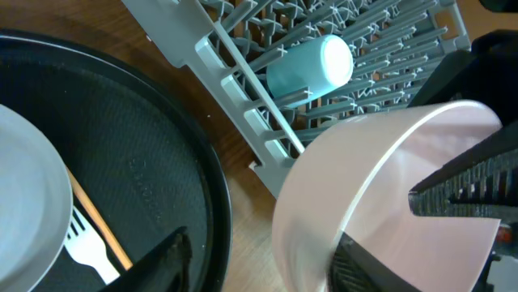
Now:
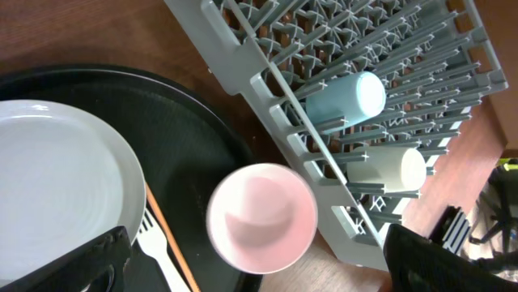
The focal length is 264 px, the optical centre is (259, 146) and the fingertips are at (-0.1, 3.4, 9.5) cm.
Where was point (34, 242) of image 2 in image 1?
out of view
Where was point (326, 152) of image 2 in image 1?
[287, 128]
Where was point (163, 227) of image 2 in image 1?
[100, 228]
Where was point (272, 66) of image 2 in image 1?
[218, 28]
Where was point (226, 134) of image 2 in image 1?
[172, 113]
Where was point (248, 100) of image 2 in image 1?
[196, 72]
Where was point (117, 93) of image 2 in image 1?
[28, 67]
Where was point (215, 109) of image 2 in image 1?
[158, 85]
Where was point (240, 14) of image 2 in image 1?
out of view
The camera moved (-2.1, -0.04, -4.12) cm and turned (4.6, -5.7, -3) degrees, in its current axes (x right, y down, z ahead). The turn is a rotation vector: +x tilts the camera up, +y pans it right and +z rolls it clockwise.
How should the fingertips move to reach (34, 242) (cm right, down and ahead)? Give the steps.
Match in image 1: out of view, so can't triangulate
Depth ≈ 24.6 cm
Right of the camera ≈ -21.3 cm
Down from the camera ≈ 9.0 cm
Offset = (right, down, depth) - fingertips = (-21.3, 9.0, 24.6) - (-0.1, 3.4, 9.5) = (-21.2, 5.6, 15.1) cm
If I closed now, would that point be between the fingertips? no
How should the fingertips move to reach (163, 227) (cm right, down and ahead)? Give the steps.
Match in image 1: (100, 228)
Lens distortion: small
With the camera's turn undone = (100, 228) rotated by (-4.6, 5.7, 3) degrees = (126, 239)
Parallax in x = 126 - 163 = -37 px
Pixels from centre = 126 - 259 = -133 px
Depth = (focal length × move right - pixels from centre × move ahead) / parallax = (264 × (-2.1) - (-133) × (-4.12)) / (-37) = (-554.4 - 547.96) / (-37) = -1102.36 / (-37) = 29.8 cm
Right of the camera = (x - centre x) × depth / focal length = (163 - 259) × 29.8 / 264 = -10.8 cm
Down from the camera = (y - centre y) × depth / focal length = (227 - 146) × 29.8 / 264 = 9.1 cm
Offset = (right, down, depth) - fingertips = (-10.8, 9.1, 29.8) - (-0.1, 3.4, 9.5) = (-10.7, 5.7, 20.3) cm
If I closed now, would that point be between the fingertips? no
